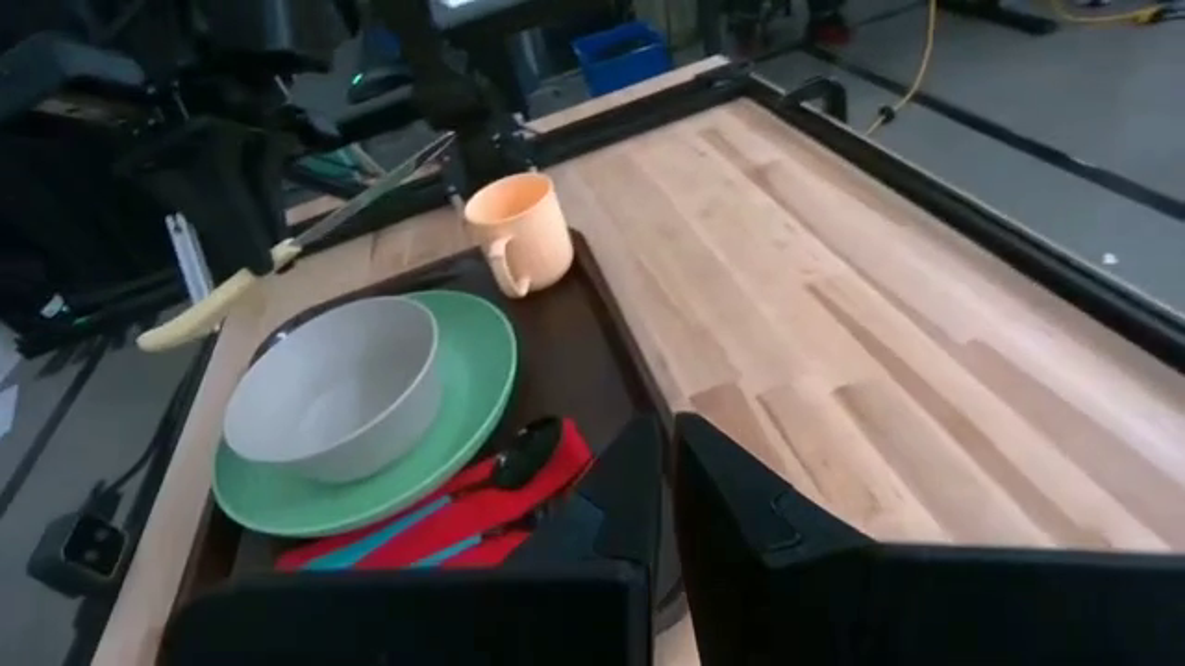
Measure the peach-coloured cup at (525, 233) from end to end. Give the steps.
Real size ~ 11.6 cm
Edges: (498, 179), (550, 284)
Size in the image = sqrt((550 - 498)**2 + (284 - 179)**2) = 117 px
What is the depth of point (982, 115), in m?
2.320
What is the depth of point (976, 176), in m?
2.042
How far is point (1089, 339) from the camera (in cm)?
39.5
